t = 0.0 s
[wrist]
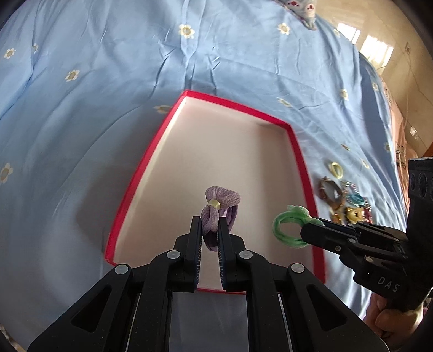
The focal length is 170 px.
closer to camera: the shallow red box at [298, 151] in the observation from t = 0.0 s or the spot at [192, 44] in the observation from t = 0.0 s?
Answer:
the shallow red box at [298, 151] in the observation from t = 0.0 s
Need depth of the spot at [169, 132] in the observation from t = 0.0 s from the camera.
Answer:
around 23.2 cm
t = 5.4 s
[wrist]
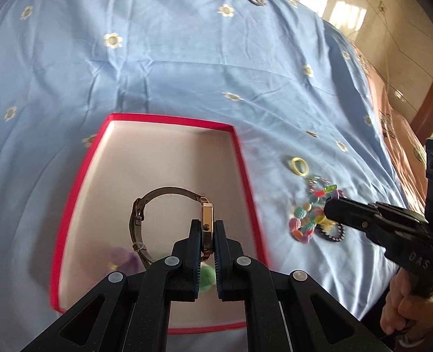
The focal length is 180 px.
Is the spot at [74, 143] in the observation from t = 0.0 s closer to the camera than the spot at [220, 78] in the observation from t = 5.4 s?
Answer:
yes
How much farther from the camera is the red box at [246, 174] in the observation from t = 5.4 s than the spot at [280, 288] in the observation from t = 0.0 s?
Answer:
17.4 cm
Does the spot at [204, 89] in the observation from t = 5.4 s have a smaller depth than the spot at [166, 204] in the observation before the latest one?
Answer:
no
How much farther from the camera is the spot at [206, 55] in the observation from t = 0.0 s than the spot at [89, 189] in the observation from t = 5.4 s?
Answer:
17.5 cm
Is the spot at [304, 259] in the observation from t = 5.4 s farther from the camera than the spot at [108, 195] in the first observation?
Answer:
yes
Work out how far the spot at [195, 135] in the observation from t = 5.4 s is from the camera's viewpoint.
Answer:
around 30.0 cm
